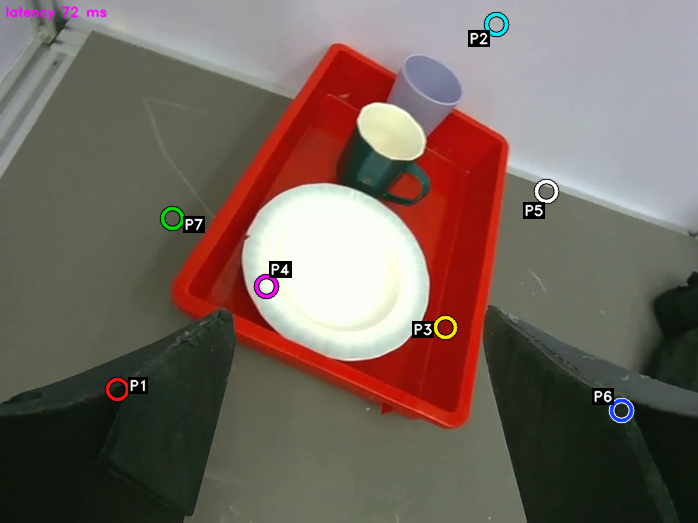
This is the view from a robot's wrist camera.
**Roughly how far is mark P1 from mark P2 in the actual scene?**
61.1 cm

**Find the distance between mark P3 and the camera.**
49.6 cm

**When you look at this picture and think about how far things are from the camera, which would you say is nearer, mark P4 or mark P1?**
mark P1

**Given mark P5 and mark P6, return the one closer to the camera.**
mark P6

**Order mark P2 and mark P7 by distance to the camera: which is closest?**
mark P7

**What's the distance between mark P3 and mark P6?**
43.3 cm

